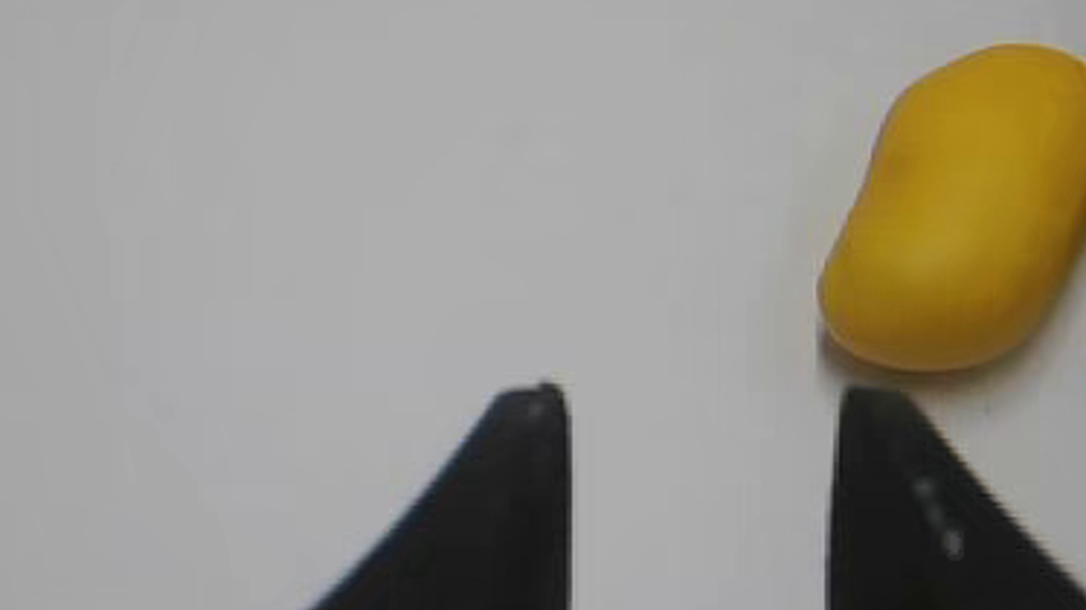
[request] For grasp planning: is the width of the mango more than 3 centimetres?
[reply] Yes.
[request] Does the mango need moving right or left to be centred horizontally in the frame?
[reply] Left.
